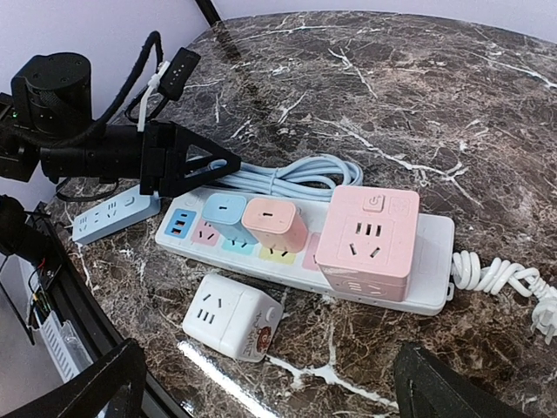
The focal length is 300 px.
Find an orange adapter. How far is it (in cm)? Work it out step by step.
Position in the image: (274, 225)
Endpoints: (242, 218), (307, 231)
Span in the image = √((307 - 242)² + (231 - 218)²) = 66 px
Actual span ≈ 5.3 cm
Distance = focal length × actual span / span in the image = 300 × 5.3 / 66 = 24.1 cm
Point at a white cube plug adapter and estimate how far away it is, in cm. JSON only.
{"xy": [233, 315], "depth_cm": 21.1}
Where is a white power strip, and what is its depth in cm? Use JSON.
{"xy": [431, 239], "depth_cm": 20.8}
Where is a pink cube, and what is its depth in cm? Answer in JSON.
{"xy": [365, 239], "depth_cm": 17.2}
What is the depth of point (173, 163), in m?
0.26
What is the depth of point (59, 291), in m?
0.39
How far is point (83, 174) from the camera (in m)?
0.25
